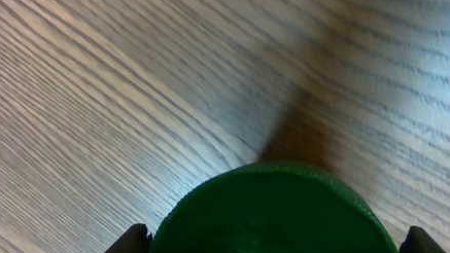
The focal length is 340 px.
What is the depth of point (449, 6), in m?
0.131
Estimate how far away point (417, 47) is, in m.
0.139
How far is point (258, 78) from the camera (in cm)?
15.9
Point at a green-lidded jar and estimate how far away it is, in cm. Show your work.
Position in the image: (273, 246)
Endpoints: (153, 239), (389, 239)
Apparent span = 389 - 153 = 236 px
True span: about 5.6 cm
Distance = focal length * true span / apparent span = 340 * 5.6 / 236 = 8.1 cm
